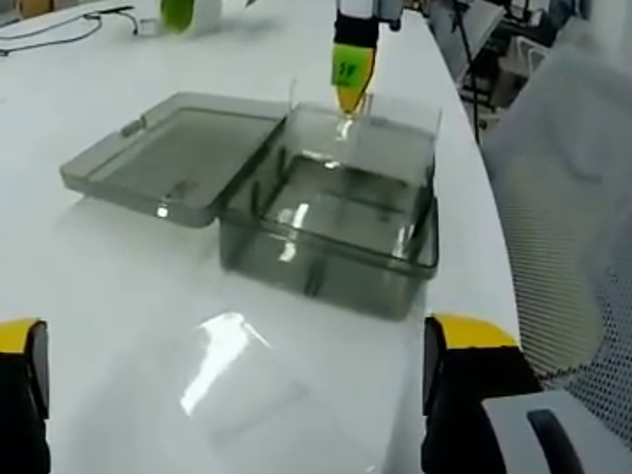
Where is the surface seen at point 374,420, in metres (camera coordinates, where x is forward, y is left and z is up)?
(0.160, -0.031, -0.087)

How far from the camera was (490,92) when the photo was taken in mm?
2587

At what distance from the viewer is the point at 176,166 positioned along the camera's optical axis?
23.8cm

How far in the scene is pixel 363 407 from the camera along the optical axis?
16.5cm

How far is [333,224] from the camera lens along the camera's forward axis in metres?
0.26

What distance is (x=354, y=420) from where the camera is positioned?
159 mm

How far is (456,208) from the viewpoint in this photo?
302 millimetres

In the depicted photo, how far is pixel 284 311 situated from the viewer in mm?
200

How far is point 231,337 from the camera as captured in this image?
18.1 centimetres

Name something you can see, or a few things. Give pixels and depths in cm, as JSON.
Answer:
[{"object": "box", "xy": [321, 259], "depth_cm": 18.5}]

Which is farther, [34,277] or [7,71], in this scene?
[7,71]

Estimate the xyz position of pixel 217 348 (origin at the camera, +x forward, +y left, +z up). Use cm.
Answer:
(17.5, 4.6, -5.6)

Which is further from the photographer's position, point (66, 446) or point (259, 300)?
point (259, 300)

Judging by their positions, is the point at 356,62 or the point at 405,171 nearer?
the point at 356,62

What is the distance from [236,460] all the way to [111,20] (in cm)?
96.7

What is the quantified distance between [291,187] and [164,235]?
10.5 cm

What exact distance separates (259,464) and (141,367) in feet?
0.23

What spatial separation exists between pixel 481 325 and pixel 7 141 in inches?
15.69
